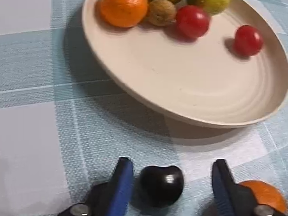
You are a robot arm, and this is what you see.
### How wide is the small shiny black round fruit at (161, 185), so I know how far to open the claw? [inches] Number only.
0.9

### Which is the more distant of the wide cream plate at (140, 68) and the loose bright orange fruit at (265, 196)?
wide cream plate

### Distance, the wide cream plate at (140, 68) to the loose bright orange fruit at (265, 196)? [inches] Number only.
5.0

